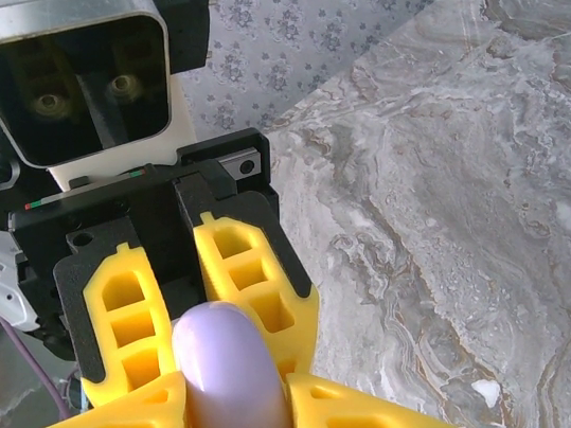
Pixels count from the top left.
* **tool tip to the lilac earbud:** 15 millimetres.
